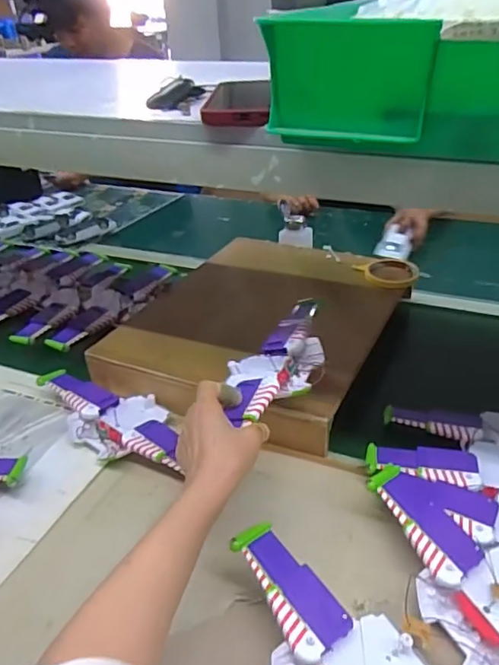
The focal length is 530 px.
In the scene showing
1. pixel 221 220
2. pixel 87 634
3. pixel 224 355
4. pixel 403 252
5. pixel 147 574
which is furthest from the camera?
pixel 221 220

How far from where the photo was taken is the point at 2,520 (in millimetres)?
575

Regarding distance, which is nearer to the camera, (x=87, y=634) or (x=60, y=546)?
(x=87, y=634)

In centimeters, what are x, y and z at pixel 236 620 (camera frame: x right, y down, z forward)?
(-1.2, 25.5, 45.7)

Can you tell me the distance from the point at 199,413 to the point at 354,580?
0.215 meters

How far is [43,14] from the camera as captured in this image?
151.0cm

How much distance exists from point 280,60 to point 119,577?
38.2 centimetres

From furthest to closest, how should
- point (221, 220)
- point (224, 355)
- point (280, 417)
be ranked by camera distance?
1. point (221, 220)
2. point (224, 355)
3. point (280, 417)

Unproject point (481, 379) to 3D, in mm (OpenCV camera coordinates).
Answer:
(427, 86, 957)

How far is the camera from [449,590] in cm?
44.4

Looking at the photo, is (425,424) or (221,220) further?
(221,220)

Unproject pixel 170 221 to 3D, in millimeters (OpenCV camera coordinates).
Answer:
(-196, -272, 1355)

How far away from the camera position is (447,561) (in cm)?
45.0

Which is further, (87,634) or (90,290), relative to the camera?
(90,290)

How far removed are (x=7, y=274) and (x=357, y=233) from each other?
767 millimetres

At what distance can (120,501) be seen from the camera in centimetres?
59.5

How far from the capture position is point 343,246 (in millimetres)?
1298

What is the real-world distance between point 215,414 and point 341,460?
20.4cm

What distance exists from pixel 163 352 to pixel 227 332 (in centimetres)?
9.4

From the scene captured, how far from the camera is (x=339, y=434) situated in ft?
2.250

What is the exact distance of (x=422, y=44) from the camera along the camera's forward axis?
1.122 ft

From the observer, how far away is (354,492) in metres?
0.581

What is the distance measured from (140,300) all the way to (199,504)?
1.888 ft
